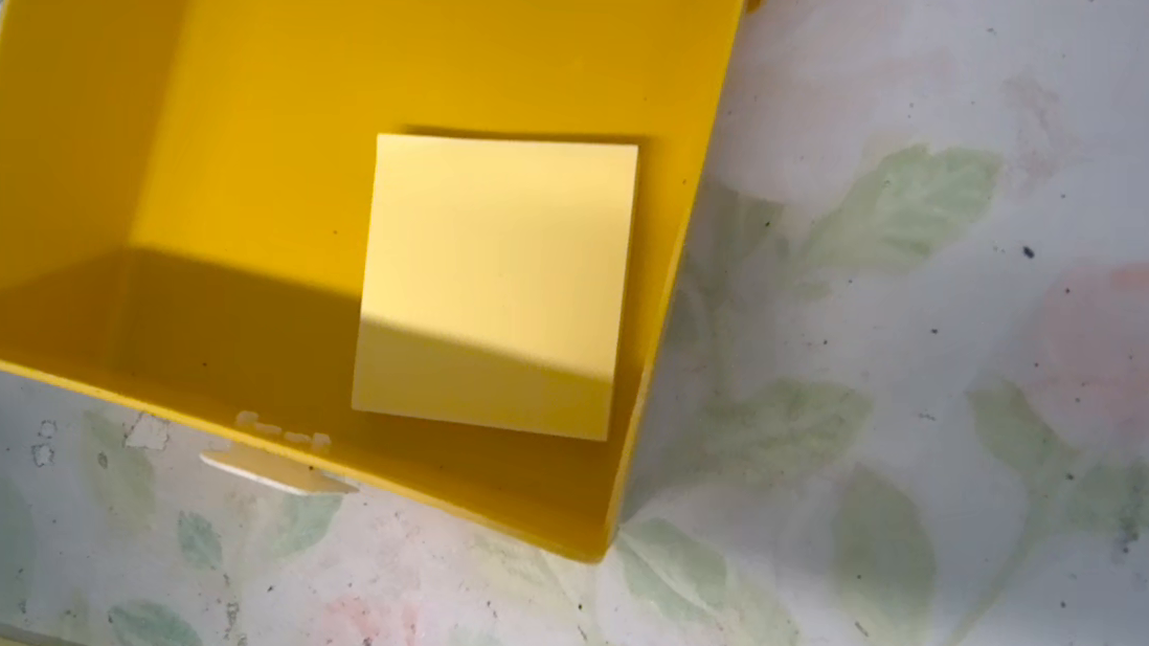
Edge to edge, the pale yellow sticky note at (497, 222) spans 0.076 m.
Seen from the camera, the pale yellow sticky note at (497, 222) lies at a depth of 0.204 m.
